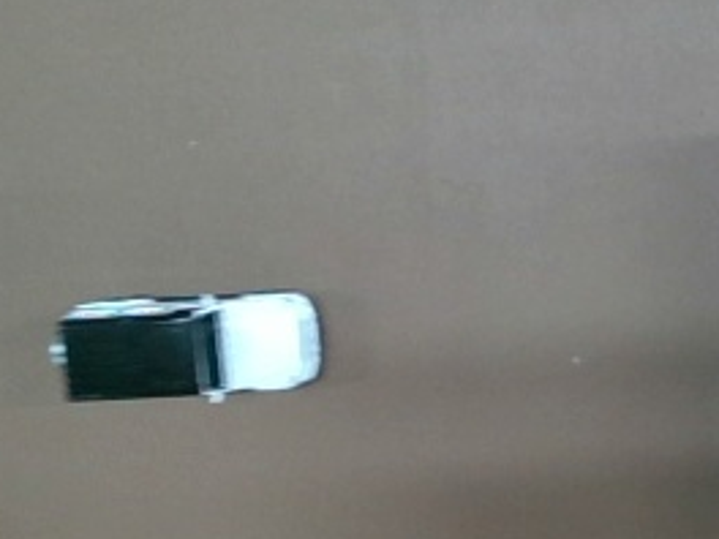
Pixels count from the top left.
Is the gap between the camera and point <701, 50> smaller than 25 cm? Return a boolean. false
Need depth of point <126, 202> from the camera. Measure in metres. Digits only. 0.606
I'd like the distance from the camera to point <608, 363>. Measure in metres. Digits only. 0.562
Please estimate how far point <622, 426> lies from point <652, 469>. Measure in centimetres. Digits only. 3.0
